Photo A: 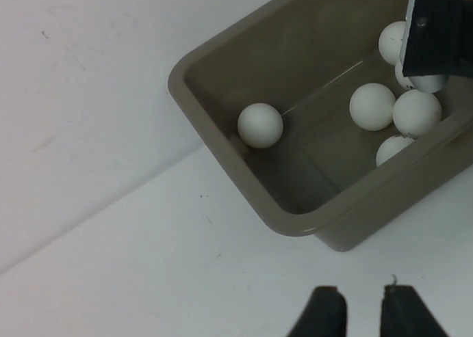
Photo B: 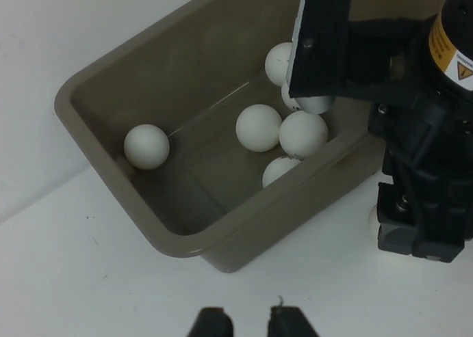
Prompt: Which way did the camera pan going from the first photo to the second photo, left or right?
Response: right

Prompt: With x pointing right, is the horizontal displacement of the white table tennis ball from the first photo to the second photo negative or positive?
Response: negative

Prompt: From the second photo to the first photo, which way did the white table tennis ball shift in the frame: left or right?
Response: right

